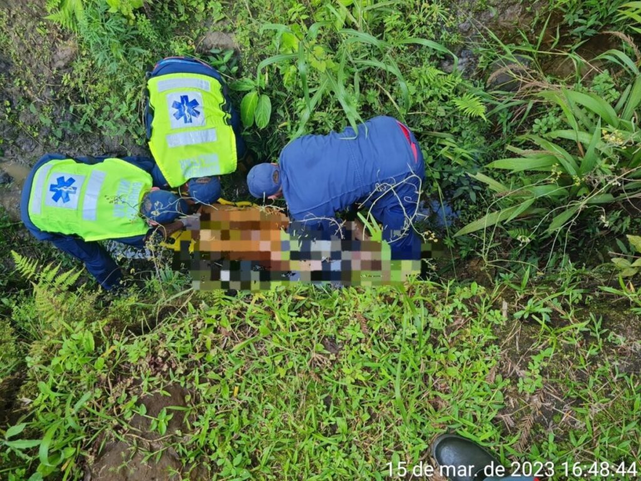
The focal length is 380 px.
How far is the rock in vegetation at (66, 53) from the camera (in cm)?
350.0
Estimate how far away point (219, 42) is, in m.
3.283
